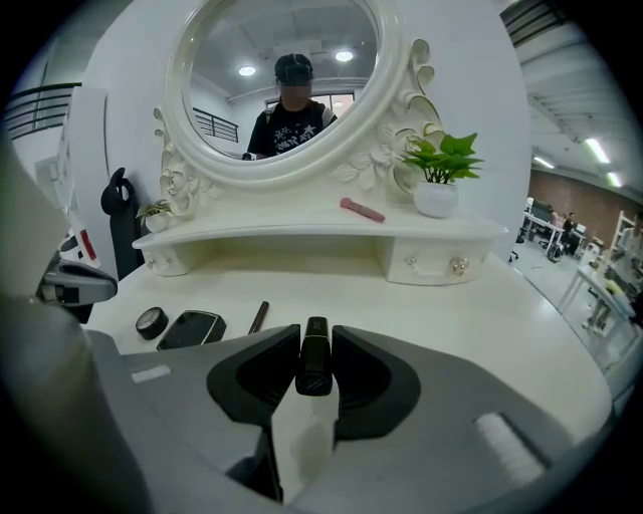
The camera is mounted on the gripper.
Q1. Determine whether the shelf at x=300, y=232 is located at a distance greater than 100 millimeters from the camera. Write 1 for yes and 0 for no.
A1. 1

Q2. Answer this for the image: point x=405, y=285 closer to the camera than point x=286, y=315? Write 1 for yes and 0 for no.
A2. 0

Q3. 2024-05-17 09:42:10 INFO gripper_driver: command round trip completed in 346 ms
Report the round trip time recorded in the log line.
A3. The command round trip took 346 ms.

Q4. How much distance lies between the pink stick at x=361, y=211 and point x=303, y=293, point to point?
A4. 133 millimeters.

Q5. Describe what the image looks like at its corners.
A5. Dark, with black vignetting

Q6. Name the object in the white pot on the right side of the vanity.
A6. A green leafy plant

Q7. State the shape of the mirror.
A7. Oval or round

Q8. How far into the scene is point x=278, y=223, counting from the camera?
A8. 189 millimeters.

